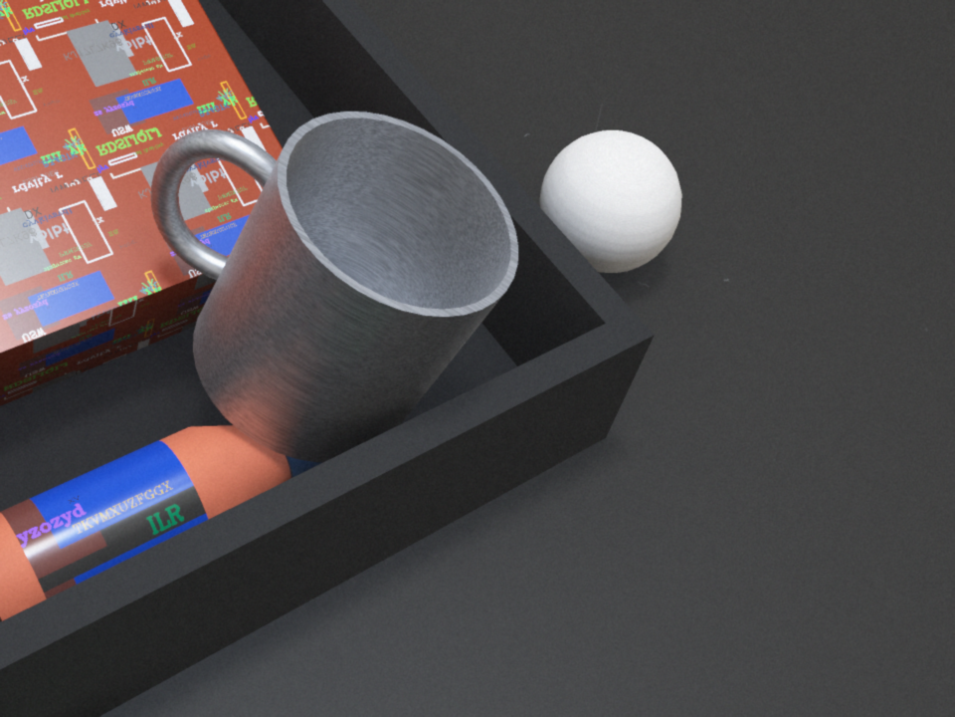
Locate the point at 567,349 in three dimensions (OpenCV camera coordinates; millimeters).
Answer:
(34, -4, 455)

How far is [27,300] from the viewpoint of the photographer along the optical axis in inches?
17.29

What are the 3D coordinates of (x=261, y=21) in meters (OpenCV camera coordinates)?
(-0.112, -0.174, 0.616)

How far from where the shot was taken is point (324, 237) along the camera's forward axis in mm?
474

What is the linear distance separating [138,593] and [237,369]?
0.293 ft

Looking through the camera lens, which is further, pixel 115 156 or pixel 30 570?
pixel 115 156

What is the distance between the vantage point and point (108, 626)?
370 mm

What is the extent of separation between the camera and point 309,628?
45.1cm

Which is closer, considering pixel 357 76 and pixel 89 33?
pixel 89 33

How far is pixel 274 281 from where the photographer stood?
0.392 metres

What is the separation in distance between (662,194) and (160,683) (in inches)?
11.62

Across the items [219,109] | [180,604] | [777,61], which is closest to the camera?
[180,604]

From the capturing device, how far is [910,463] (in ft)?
1.791

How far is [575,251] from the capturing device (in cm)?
48.6

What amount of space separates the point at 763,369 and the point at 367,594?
0.727ft

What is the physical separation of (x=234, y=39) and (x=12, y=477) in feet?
0.917

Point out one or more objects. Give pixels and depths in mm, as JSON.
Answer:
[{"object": "mug", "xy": [310, 321], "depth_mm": 390}]

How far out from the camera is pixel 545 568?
0.483 m
